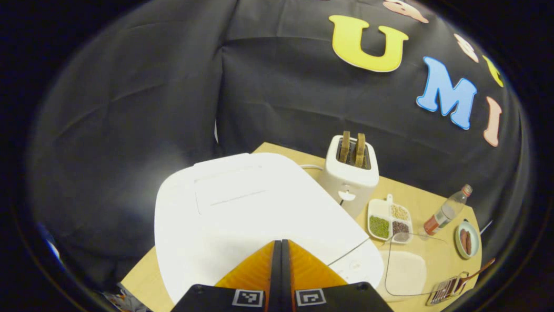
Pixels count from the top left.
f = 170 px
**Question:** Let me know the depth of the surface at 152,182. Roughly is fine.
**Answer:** Depth: 68 cm.

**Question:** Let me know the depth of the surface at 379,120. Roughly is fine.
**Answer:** Depth: 64 cm.

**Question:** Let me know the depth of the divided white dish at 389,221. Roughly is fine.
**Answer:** Depth: 41 cm.

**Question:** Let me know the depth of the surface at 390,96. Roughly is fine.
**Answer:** Depth: 57 cm.

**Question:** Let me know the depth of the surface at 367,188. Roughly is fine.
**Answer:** Depth: 35 cm.

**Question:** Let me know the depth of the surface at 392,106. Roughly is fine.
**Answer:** Depth: 58 cm.

